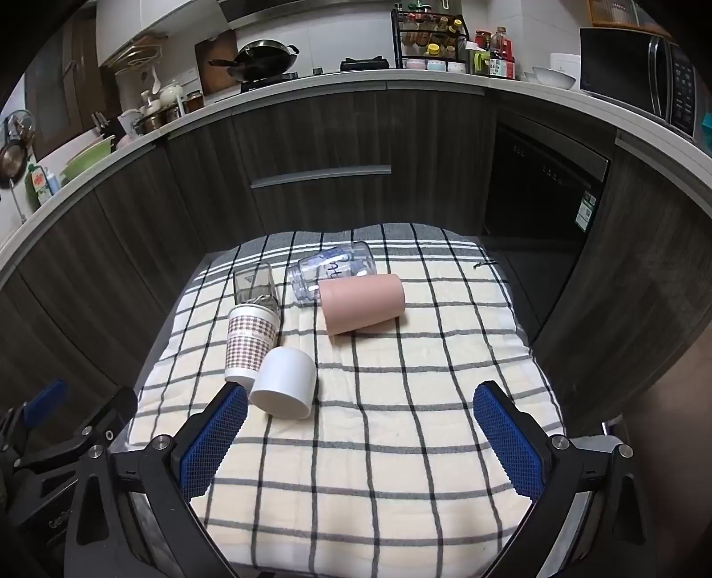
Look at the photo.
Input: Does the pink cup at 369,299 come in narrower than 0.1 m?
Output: Yes
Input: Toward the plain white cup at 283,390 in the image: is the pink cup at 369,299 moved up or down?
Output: down
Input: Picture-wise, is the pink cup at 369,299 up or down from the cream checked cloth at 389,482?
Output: up
